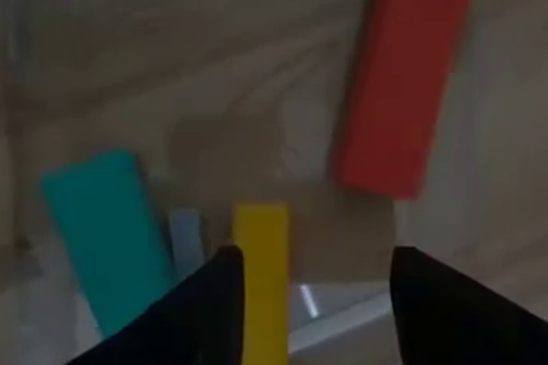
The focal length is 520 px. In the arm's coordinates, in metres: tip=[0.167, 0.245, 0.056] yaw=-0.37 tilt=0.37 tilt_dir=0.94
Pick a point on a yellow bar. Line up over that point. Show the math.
Yellow bar: at (261, 324)
Spot straight below the gripper: (292, 246)
Offset right in the picture ≈ -0.012 m
Offset up in the picture ≈ -0.016 m
Picture right, in the arm's axes = (cos(yaw), sin(yaw)) = (cos(-0.37), sin(-0.37)) = (0.932, -0.362)
Picture up, in the arm's axes = (-sin(yaw), cos(yaw)) = (0.362, 0.932)
Move = offset right × picture right + offset up × picture up = -0.012 × (0.932, -0.362) + (-0.016) × (0.362, 0.932) = (-0.017, -0.011) m
Goal = tip + move = (0.167, 0.245) + (-0.017, -0.011) = (0.150, 0.234) m
Length of the move = √((-0.017)² + (-0.011)²) = 0.02025 m
Lined up already (within 0.02 m)? 0.02025 ≥ 0.02, so no
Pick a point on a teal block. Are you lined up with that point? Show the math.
Teal block: at (105, 240)
Spot straight below the gripper: (292, 246)
Offset right in the picture ≈ -0.055 m
Offset up in the picture ≈ 0.004 m
Picture right, in the arm's axes = (cos(yaw), sin(yaw)) = (cos(-0.37), sin(-0.37)) = (0.932, -0.362)
Picture up, in the arm's axes = (-sin(yaw), cos(yaw)) = (0.362, 0.932)
Move = offset right × picture right + offset up × picture up = -0.055 × (0.932, -0.362) + 0.004 × (0.362, 0.932) = (-0.050, 0.024) m
Goal = tip + move = (0.167, 0.245) + (-0.050, 0.024) = (0.117, 0.269) m
Length of the move = √((-0.050)² + 0.024²) = 0.055 m
Lined up (within 0.02 m)? 0.055 ≥ 0.02, so no
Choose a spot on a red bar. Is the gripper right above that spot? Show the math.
Red bar: at (405, 62)
Spot straight below the gripper: (292, 246)
Offset right in the picture ≈ 0.031 m
Offset up in the picture ≈ 0.055 m
Picture right, in the arm's axes = (cos(yaw), sin(yaw)) = (cos(-0.37), sin(-0.37)) = (0.932, -0.362)
Picture up, in the arm's axes = (-sin(yaw), cos(yaw)) = (0.362, 0.932)
Move = offset right × picture right + offset up × picture up = 0.031 × (0.932, -0.362) + 0.055 × (0.362, 0.932) = (0.049, 0.040) m
Goal = tip + move = (0.167, 0.245) + (0.049, 0.040) = (0.216, 0.285) m
Length of the move = √(0.049² + 0.040²) = 0.063 m
Lined up (within 0.02 m)? 0.063 ≥ 0.02, so no
